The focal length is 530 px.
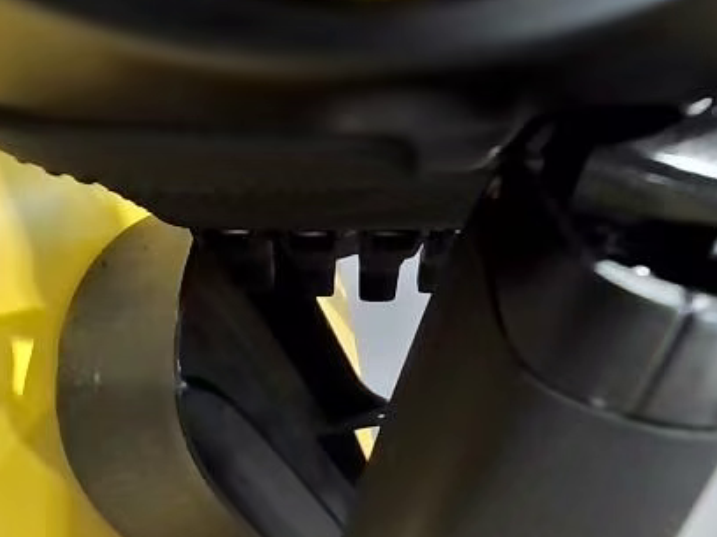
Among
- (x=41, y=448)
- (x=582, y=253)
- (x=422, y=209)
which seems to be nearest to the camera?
(x=582, y=253)

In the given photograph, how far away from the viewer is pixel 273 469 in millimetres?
133

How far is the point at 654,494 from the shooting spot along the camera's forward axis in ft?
0.189

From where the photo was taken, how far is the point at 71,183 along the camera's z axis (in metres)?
0.144

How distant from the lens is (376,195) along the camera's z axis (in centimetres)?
7.3

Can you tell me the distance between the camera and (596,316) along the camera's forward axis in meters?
0.053

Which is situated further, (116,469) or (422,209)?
(116,469)

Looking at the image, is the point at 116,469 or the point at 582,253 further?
the point at 116,469

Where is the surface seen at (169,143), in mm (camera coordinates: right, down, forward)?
(-20, -13, 58)

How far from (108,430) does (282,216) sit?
72 millimetres

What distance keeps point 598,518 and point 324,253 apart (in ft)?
0.240

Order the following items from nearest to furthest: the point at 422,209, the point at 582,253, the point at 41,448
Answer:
1. the point at 582,253
2. the point at 422,209
3. the point at 41,448

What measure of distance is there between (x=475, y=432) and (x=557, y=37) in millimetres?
41

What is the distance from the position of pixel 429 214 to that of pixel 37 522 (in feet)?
0.326

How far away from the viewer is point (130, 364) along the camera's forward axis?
12.1cm

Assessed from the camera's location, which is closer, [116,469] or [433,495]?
[433,495]

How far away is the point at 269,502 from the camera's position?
0.128 m

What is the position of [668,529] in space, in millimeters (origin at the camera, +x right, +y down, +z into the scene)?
(36, 30, 60)

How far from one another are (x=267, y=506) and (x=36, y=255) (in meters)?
0.082

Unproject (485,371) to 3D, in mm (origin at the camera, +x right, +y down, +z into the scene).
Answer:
(14, 12, 60)

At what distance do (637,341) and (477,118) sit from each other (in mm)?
27

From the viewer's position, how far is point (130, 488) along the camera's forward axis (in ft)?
0.385

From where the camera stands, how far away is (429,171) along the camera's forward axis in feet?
0.195
